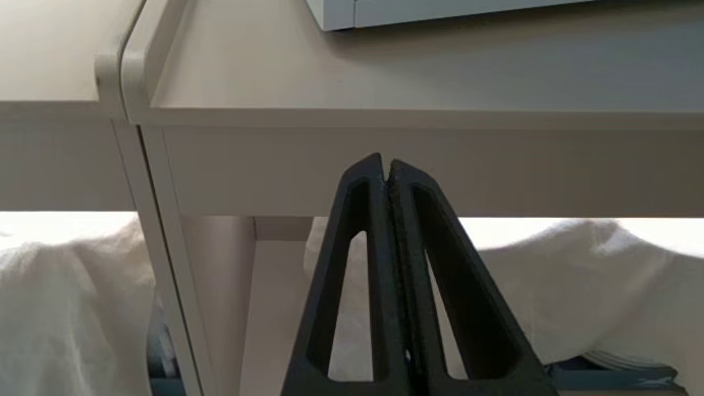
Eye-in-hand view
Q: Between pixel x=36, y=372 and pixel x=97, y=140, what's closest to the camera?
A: pixel x=97, y=140
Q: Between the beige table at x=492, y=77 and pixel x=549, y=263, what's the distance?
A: approx. 31.7 cm
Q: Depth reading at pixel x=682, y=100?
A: approx. 43.7 cm
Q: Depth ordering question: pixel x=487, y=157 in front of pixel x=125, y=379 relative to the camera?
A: yes
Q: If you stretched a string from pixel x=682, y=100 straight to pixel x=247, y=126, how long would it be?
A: approx. 27.9 cm
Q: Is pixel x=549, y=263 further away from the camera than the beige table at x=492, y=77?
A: yes
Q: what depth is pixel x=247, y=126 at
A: approx. 42.6 cm
